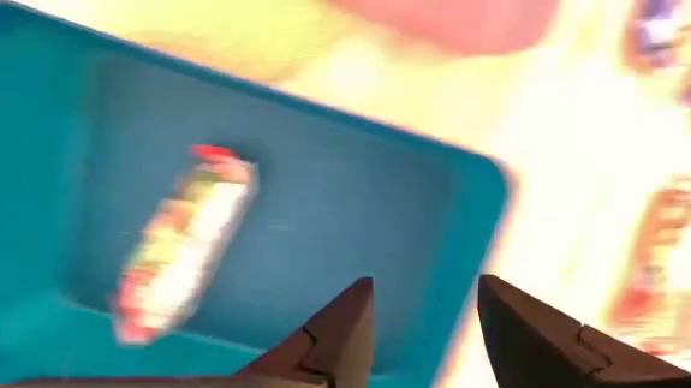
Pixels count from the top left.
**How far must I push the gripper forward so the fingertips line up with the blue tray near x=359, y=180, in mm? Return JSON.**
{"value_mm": 149}

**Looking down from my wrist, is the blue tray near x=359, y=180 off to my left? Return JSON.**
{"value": true}

